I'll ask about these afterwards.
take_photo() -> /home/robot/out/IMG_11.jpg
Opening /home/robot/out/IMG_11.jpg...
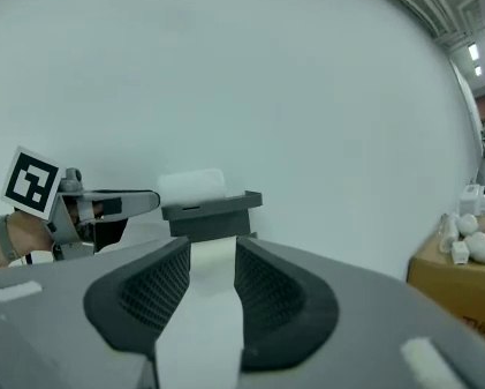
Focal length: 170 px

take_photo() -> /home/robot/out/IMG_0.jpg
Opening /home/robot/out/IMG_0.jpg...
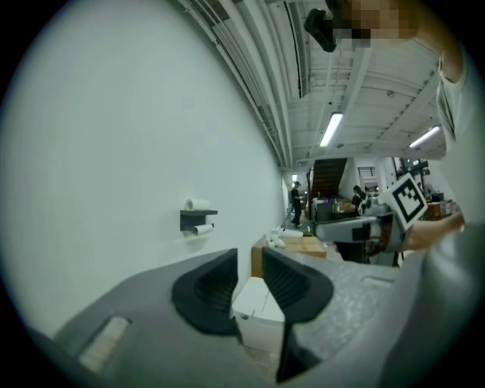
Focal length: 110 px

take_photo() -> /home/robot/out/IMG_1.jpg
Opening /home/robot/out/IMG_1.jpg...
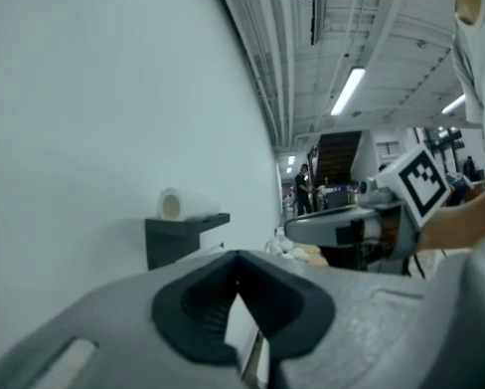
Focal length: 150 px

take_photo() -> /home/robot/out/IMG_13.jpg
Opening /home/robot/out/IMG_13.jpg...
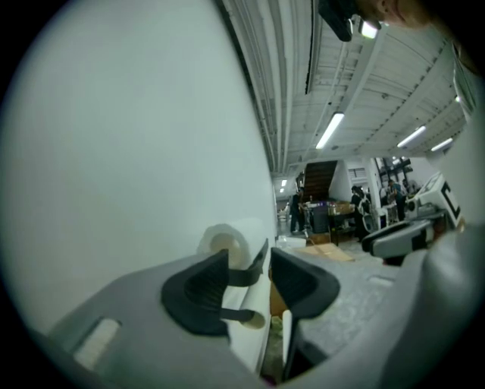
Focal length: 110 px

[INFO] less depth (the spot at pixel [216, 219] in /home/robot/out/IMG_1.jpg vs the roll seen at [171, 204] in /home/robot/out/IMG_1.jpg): The roll seen at [171, 204] in /home/robot/out/IMG_1.jpg
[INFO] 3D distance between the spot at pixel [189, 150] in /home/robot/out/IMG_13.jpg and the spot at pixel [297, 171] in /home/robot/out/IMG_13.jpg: 4129 mm
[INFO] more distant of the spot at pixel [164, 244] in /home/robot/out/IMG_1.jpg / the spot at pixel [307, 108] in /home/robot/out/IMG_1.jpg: The spot at pixel [307, 108] in /home/robot/out/IMG_1.jpg
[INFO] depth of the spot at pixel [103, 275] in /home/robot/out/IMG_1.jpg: 144 mm
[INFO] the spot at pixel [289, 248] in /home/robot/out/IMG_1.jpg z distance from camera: 1189 mm
